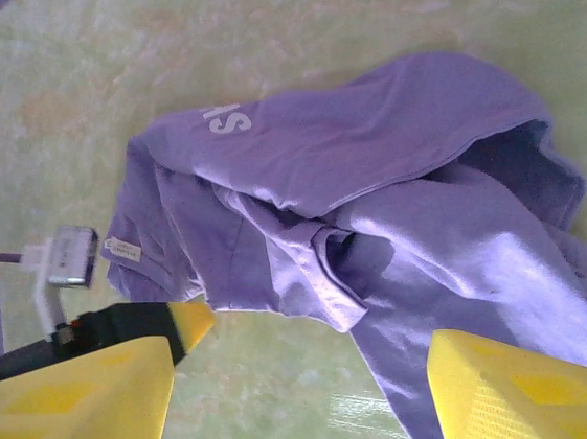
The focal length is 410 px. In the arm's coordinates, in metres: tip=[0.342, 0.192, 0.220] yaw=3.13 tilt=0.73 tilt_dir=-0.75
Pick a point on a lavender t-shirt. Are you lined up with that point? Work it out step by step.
Lavender t-shirt: pixel (374, 182)
Spot straight below the gripper: (451, 265)
Error right in the picture: about -0.040 m
Error up in the picture: about 0.045 m
Picture right, in the arm's axes = (cos(yaw), sin(yaw)) = (cos(3.13), sin(3.13)) = (-1.000, 0.012)
Picture up, in the arm's axes = (-sin(yaw), cos(yaw)) = (-0.012, -1.000)
Move = error right * picture right + error up * picture up = -0.040 * (-1.000, 0.012) + 0.045 * (-0.012, -1.000) = (0.039, -0.045) m
Target = tip + move = (0.342, 0.192) + (0.039, -0.045) = (0.381, 0.147) m
Distance to move = sqrt(0.039^2 + (-0.045)^2) = 0.060 m
Lined up (within 0.02 m)? 0.060 >= 0.02, so no
